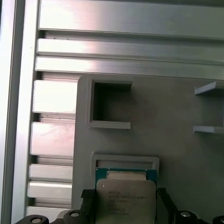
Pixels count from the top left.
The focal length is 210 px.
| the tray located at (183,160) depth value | 19.3 centimeters |
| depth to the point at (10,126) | 20.3 centimeters |
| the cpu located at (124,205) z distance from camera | 15.0 centimeters |
